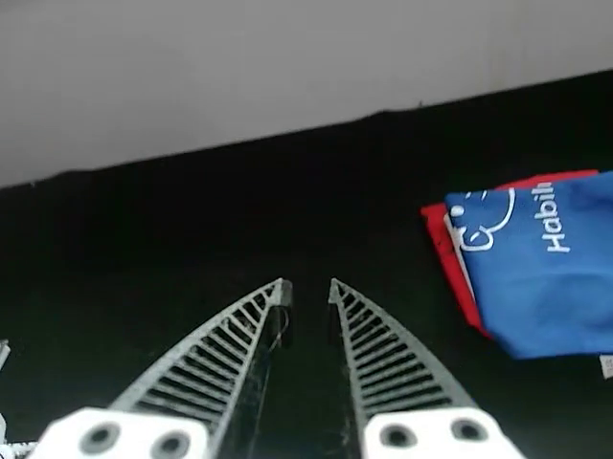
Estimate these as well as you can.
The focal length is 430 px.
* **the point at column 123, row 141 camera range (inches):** 22.7
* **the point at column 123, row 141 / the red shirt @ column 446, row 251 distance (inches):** 16.9
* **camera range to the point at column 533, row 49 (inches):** 19.1
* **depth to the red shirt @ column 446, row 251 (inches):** 16.3
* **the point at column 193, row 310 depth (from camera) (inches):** 17.6
